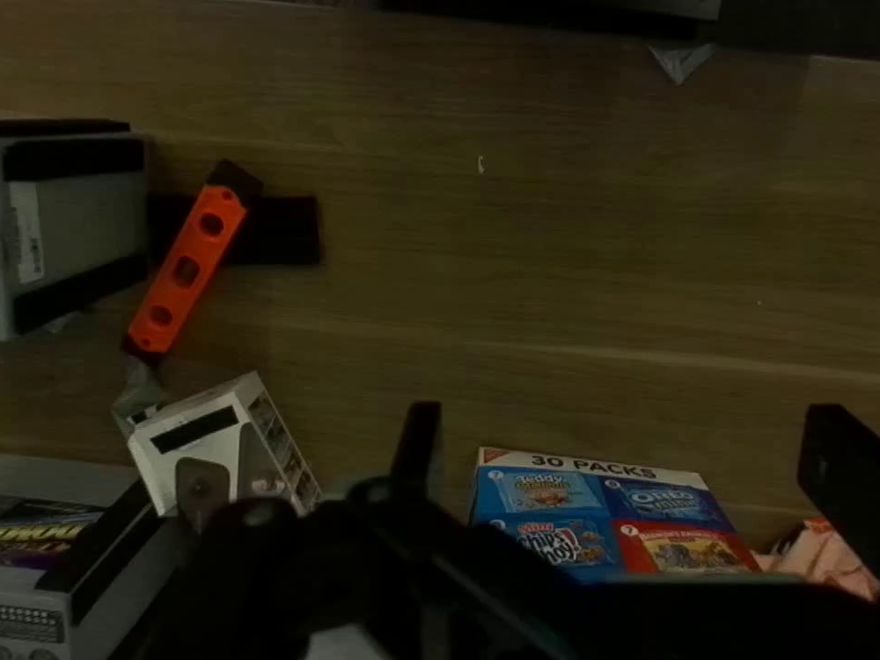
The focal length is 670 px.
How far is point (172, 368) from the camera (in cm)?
69.8
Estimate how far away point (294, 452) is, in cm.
70.8
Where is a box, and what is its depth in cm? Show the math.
Position in the image: (619, 521)
Edges: (472, 507), (738, 538)
Size in the image = sqrt((738 - 472)^2 + (538 - 507)^2) = 268 px
Actual size: about 24.3 cm
Distance from the camera = focal length * actual size / size in the image = 670 * 24.3 / 268 = 60.8 cm
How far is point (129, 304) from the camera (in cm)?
67.9
